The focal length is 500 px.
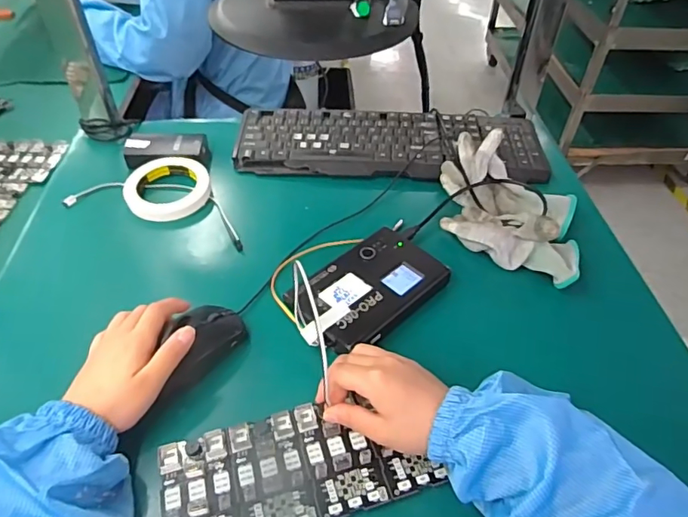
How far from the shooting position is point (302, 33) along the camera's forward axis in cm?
58.0

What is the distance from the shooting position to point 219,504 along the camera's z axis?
38.3 centimetres

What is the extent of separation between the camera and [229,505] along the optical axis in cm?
38.4

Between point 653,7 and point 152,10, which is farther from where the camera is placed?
point 653,7

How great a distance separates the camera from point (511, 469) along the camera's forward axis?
35.1 cm

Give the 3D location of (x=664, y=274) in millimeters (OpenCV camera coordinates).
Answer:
(1177, 58, 1817)

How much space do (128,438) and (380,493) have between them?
0.696 ft

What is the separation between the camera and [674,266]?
1791 millimetres

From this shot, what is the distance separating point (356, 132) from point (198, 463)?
0.489 m

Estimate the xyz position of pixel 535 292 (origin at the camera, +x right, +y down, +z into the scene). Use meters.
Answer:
(0.216, 0.038, 0.560)

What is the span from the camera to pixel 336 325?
48.3 cm

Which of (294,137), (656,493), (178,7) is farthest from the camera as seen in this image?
(178,7)

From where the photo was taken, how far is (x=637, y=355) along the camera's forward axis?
19.55 inches

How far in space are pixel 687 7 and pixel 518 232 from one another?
1673 millimetres

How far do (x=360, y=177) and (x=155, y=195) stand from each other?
267mm

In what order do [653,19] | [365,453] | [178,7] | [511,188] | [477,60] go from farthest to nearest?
[477,60]
[653,19]
[178,7]
[511,188]
[365,453]

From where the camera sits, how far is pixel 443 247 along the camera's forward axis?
0.600 m

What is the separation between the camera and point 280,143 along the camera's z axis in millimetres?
705

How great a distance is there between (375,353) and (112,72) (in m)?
0.807

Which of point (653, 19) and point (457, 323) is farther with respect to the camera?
point (653, 19)

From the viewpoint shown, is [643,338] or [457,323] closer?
[643,338]

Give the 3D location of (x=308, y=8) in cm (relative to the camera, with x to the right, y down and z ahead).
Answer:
(-4.2, -30.2, 60.9)

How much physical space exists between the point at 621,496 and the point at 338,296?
28.6cm
